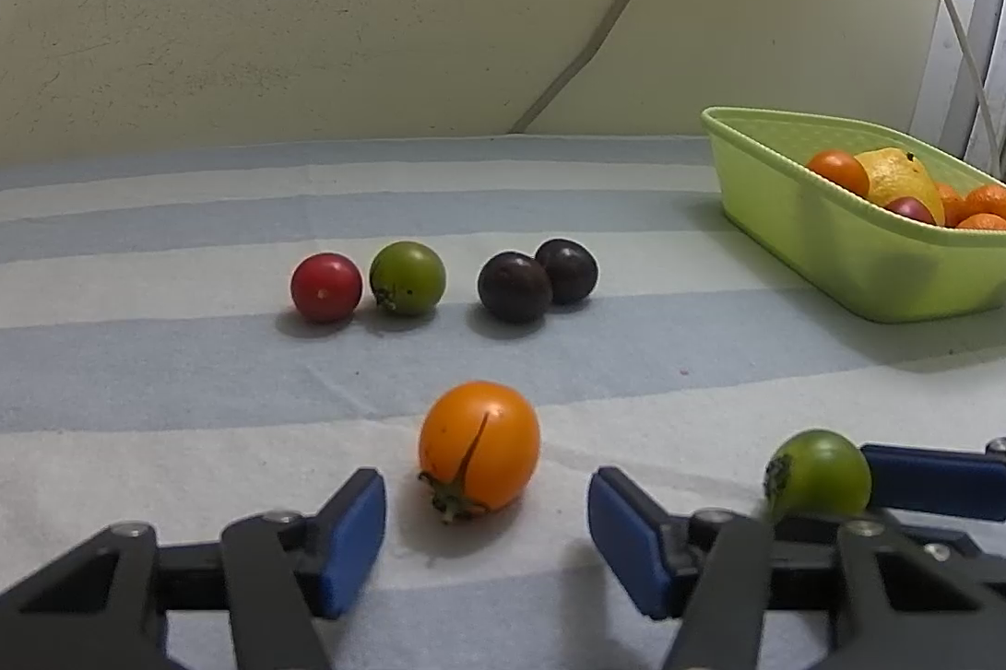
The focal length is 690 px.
width (the red tomato at pixel (x=324, y=284)) - 2.6 cm
width of the untouched orange tomato at pixel (x=482, y=433) in scene - 3.0 cm
distance the untouched orange tomato at pixel (x=482, y=433) to the green fruit at pixel (x=406, y=276) - 9.3 cm
spatial distance the big yellow fruit at pixel (x=897, y=175) to the red tomato at pixel (x=324, y=284) - 25.8 cm
the green fruit at pixel (x=406, y=276) width - 2.7 cm
the light green basket at pixel (x=893, y=267) depth from viewpoint - 24.9 cm
depth reading for the red tomato at pixel (x=324, y=284) - 23.0 cm
